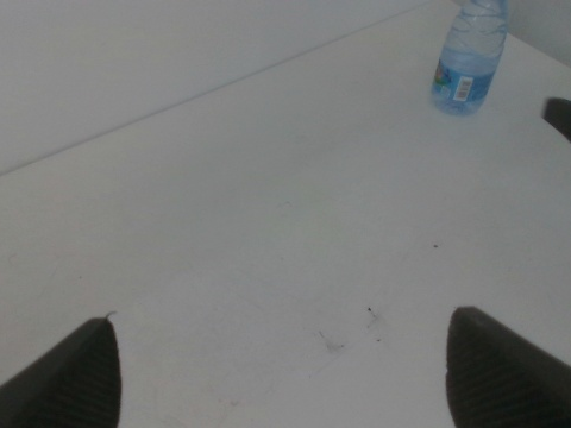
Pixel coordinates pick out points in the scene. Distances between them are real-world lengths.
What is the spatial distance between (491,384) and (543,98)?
67.9 centimetres

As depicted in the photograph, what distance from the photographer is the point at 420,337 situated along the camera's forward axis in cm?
47.0

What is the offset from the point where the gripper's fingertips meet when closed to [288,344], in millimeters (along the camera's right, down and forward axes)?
(3, 81, 345)

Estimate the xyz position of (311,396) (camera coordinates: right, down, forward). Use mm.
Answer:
(20, 146, 434)

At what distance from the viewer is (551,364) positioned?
91 mm

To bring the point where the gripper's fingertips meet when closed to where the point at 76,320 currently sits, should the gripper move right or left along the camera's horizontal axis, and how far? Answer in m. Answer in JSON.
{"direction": "left", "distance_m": 0.185}

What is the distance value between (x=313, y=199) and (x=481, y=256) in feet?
0.58

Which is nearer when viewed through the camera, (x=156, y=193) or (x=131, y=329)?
(x=131, y=329)

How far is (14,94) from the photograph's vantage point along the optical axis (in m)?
0.54

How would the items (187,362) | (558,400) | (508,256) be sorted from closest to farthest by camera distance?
1. (558,400)
2. (187,362)
3. (508,256)

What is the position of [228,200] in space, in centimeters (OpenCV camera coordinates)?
(-6.1, -1.5, 57.9)

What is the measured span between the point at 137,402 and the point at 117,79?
0.36m

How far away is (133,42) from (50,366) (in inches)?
21.84

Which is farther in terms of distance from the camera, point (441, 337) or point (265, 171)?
point (265, 171)

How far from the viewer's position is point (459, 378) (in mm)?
113

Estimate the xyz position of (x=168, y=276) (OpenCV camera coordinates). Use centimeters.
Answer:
(-11.1, 5.9, 50.9)

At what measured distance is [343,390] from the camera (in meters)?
0.44

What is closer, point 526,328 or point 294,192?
point 526,328

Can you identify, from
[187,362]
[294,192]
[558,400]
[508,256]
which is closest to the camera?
[558,400]

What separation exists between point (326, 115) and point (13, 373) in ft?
1.46

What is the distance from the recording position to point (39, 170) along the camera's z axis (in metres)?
0.60

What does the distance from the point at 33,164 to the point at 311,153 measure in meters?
0.32

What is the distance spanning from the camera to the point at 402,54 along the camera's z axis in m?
0.76

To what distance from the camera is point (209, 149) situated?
2.074 ft

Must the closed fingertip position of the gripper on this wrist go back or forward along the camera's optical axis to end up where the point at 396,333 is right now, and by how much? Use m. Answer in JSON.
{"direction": "forward", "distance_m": 0.353}

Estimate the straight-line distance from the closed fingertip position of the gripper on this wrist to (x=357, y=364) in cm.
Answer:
35.2

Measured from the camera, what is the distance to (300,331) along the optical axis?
473 millimetres
